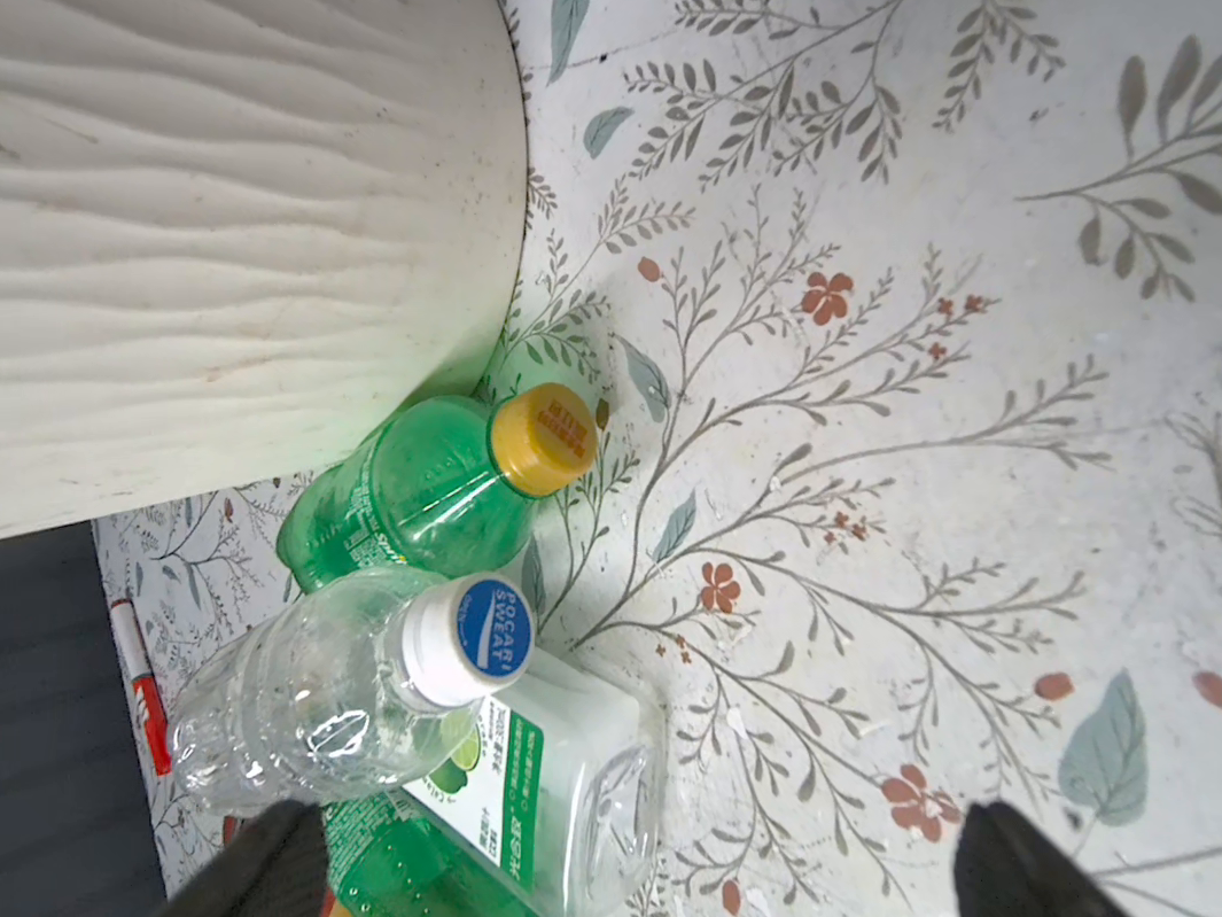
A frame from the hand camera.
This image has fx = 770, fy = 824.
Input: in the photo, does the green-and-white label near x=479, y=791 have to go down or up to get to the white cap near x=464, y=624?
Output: Up.
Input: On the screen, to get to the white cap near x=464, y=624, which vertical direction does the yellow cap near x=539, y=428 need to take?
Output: Down.
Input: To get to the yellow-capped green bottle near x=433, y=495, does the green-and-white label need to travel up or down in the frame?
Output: Up.
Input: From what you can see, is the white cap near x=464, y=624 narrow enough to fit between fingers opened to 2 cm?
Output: Nope.
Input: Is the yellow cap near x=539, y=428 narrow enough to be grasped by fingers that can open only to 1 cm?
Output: Nope.
